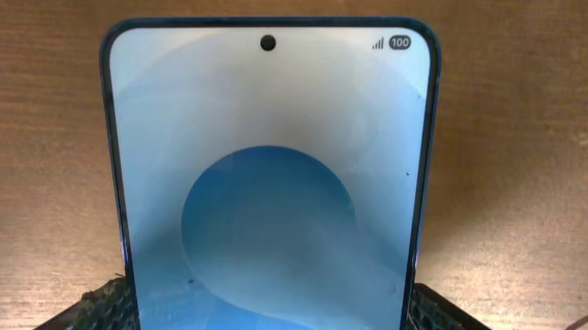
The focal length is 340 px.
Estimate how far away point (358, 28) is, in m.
0.071
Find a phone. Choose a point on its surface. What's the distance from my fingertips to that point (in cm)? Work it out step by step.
Where the fingertips would meet: pixel (273, 300), depth ≈ 9.5 cm
Phone: pixel (271, 110), depth ≈ 7.6 cm
Forward = object depth − fingertip depth = 7.6 − 9.5 = -1.9 cm
Right of the fingertips ≈ 0.0 cm
Down from the fingertips ≈ -4.9 cm
Distance = √(forward² + right² + down²) = √((-1.9)² + 0.0² + (-4.9)²) = 5.3 cm
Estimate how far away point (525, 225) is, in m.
0.233
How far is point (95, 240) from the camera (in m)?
0.235
